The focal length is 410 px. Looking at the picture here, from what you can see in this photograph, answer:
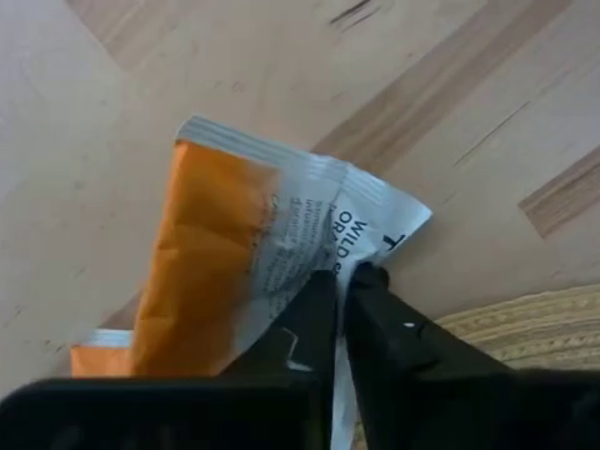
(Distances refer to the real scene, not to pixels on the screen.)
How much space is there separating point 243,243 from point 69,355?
0.07 meters

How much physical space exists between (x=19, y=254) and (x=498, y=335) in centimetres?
13.7

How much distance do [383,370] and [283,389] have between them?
0.04 m

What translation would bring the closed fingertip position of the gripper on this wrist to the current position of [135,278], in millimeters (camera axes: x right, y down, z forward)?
(-59, -3, 7)

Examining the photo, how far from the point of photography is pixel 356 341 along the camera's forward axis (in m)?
0.09

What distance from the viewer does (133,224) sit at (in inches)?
4.42

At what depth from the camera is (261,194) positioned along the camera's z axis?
0.10 meters

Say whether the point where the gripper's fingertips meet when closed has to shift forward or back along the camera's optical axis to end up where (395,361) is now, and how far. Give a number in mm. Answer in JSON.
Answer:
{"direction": "back", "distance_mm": 44}

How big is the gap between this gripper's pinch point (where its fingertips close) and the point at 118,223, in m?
0.07

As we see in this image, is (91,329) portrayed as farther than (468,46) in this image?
Yes

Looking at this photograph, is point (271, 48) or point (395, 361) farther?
point (271, 48)

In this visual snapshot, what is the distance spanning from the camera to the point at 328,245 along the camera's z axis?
10.2cm

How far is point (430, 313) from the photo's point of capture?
11.1 cm

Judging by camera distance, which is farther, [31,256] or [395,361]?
[31,256]

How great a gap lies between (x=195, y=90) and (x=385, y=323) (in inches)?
2.84

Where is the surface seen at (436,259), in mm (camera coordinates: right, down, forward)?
(36, 9, 107)

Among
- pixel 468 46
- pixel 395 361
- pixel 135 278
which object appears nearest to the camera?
pixel 395 361

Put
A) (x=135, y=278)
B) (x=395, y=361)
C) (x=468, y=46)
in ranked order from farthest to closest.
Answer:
(x=135, y=278), (x=468, y=46), (x=395, y=361)

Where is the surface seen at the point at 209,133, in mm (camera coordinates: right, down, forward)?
(-22, -22, 100)

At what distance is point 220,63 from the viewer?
0.329 ft

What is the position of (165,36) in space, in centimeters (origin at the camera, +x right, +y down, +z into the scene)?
(-3.3, -4.6, 10.0)

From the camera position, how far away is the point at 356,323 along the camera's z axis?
89 millimetres

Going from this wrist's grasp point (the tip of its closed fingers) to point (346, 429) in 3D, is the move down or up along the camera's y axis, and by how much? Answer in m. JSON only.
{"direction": "down", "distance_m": 0.038}

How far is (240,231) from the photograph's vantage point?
0.332ft

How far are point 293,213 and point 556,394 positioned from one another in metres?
0.07

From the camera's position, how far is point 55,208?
11.3 centimetres

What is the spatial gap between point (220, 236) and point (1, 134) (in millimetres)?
67
